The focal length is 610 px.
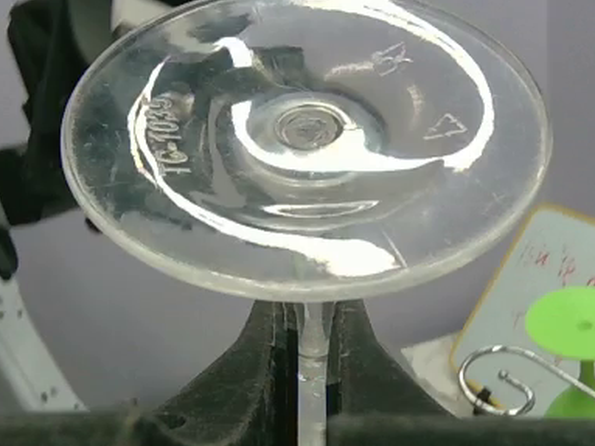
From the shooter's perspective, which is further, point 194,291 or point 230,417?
point 194,291

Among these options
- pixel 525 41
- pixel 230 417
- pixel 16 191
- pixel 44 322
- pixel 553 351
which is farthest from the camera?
pixel 525 41

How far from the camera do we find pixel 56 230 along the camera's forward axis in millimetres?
822

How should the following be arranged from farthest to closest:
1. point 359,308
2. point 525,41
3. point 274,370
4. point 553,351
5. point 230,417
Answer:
point 525,41 → point 553,351 → point 359,308 → point 274,370 → point 230,417

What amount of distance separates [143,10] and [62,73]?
0.06m

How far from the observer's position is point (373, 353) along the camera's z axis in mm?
98

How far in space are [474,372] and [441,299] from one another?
0.705 feet

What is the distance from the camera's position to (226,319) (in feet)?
3.06

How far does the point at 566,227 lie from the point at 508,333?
0.17 metres

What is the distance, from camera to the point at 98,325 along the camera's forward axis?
879mm

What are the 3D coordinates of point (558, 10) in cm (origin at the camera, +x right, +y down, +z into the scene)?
(40.6, -33.2, 91.5)

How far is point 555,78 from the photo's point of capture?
0.96 meters

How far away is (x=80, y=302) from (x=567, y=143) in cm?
78.7

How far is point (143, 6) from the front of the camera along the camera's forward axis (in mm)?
317

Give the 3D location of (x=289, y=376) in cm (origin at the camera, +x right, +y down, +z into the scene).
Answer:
(-0.1, 2.7, 10.6)

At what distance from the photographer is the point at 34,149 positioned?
28.7 centimetres

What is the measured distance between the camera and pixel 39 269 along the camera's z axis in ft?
2.72

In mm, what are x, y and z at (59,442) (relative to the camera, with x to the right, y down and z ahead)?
(-13, 12, 34)

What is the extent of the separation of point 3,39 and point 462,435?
32.44 inches

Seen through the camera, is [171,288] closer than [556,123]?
Yes

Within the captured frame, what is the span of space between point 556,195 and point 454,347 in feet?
1.13

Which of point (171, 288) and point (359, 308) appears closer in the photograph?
point (359, 308)

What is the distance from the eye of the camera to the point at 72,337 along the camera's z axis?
2.864 ft
